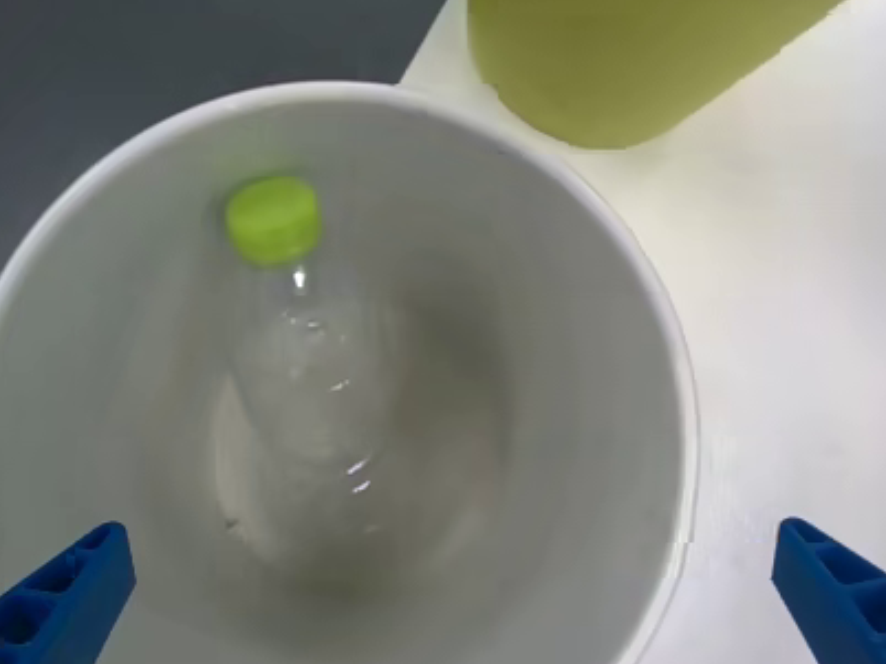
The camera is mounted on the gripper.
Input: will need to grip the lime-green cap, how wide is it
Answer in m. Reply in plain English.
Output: 0.031 metres, roughly.
